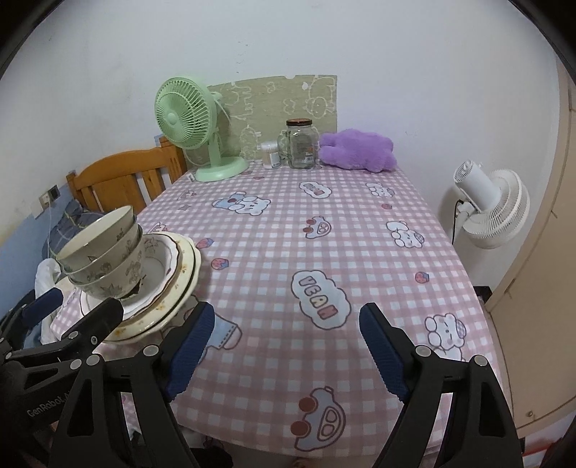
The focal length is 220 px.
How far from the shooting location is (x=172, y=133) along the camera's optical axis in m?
0.476

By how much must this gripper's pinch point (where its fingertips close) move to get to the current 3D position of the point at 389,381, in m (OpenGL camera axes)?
(0.039, -0.016, 0.061)

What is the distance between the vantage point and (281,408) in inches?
6.56

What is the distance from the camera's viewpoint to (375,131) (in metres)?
0.584

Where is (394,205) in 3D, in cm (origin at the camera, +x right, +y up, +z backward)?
(23.1, 8.8, -42.8)

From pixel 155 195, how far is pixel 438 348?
103.8 cm

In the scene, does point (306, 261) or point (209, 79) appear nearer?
point (306, 261)

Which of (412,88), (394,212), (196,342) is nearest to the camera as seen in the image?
(196,342)

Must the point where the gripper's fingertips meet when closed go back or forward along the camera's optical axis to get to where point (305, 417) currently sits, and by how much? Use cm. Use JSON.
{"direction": "forward", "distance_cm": 2.8}

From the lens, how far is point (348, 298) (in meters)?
0.261

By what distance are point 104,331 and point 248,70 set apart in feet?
2.383

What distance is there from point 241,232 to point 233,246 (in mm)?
38

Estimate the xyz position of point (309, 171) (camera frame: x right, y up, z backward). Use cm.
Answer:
(6.5, 20.9, -58.6)

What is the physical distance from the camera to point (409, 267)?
0.290 m

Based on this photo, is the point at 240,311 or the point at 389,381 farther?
the point at 240,311

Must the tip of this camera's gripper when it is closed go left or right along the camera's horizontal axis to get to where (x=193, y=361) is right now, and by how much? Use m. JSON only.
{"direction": "left", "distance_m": 0.040}

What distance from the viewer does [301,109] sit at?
583 millimetres

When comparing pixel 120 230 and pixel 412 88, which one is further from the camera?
pixel 412 88

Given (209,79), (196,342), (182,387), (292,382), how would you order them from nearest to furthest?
1. (182,387)
2. (196,342)
3. (292,382)
4. (209,79)

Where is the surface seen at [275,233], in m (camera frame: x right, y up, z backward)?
(-0.018, 0.023, -0.375)

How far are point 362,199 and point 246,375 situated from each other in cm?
39.8

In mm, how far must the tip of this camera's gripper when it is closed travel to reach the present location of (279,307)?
136

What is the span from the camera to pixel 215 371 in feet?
0.648

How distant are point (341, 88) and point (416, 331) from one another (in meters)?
0.642

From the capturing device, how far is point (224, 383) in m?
0.187

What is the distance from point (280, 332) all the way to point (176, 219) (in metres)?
0.352

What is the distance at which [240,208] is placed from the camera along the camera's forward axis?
0.450m
